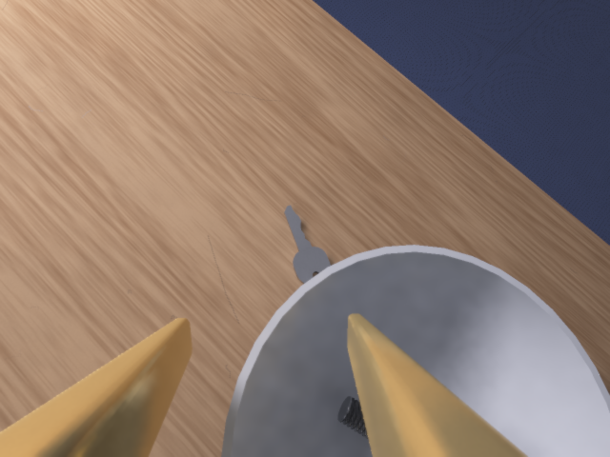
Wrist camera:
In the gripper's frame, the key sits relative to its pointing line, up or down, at 11mm up.
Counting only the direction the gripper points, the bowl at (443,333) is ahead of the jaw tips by 41mm.
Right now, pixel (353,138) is 140mm from the gripper tips.
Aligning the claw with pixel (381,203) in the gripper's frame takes 62mm to the right and 34mm up.
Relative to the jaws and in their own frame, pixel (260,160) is 10mm to the left, 59mm up and 94mm forward.
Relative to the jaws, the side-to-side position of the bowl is 84mm to the right.
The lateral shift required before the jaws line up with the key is 16mm to the right.
